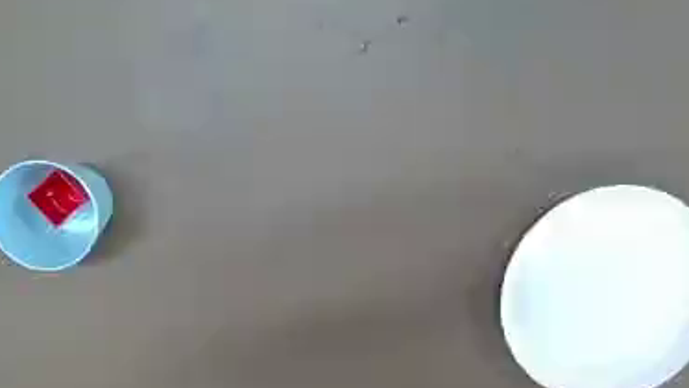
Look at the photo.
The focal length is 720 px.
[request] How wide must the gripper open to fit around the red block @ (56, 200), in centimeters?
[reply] around 3.6 cm
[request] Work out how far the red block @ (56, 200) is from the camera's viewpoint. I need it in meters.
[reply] around 0.516 m
